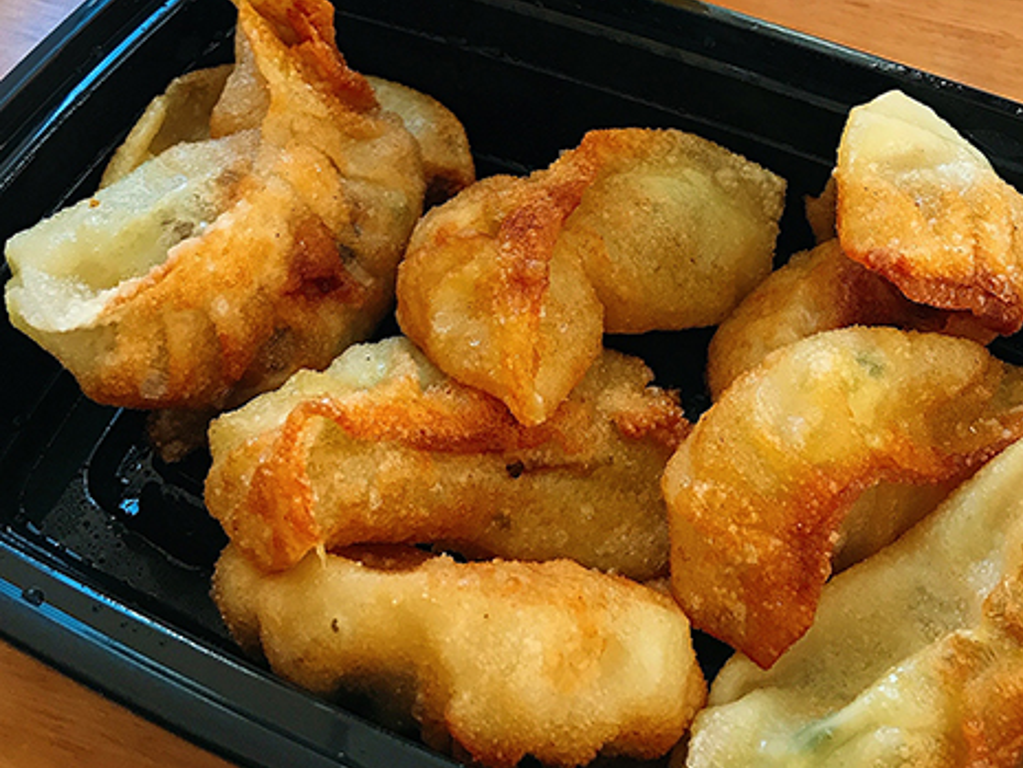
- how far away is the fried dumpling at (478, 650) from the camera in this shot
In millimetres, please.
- roughly 296 mm
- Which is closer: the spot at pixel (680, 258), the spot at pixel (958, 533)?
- the spot at pixel (958, 533)
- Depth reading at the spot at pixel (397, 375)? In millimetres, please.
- roughly 327 mm
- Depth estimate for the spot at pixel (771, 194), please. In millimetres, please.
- roughly 367 mm
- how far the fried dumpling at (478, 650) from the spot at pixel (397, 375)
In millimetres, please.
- roughly 52 mm
